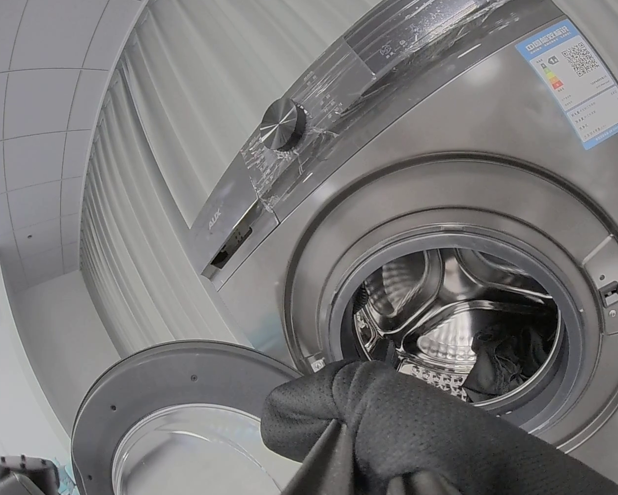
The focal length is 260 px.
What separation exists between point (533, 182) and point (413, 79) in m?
0.140

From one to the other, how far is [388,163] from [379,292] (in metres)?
0.437

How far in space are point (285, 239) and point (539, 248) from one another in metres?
0.280

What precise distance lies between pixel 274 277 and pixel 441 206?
233mm

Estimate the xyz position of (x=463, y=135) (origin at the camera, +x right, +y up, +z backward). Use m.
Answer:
(0.128, 0.101, -0.188)

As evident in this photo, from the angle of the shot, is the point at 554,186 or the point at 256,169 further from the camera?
the point at 256,169

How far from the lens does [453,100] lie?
0.606 ft

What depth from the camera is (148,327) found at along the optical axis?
1.950m

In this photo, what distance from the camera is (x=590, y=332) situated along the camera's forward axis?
144 millimetres

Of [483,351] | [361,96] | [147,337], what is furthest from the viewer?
[147,337]

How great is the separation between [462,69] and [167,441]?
51.5cm

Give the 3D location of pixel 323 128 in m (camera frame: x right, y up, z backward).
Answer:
(0.011, 0.121, -0.252)

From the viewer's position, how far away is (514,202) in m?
0.180

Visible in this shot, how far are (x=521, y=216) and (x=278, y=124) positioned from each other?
0.862ft

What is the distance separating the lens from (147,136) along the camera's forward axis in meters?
1.415

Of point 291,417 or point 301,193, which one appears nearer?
point 291,417

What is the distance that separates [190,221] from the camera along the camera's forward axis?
1.282m

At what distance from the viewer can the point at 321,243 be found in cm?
30.8

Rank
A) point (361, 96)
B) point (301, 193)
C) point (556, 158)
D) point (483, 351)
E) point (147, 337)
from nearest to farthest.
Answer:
point (556, 158) < point (361, 96) < point (301, 193) < point (483, 351) < point (147, 337)

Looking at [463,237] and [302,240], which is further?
[302,240]

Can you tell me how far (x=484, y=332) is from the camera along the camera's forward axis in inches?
15.85

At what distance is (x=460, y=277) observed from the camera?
0.464 meters

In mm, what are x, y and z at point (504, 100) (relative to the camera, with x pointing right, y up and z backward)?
(154, 131, -160)
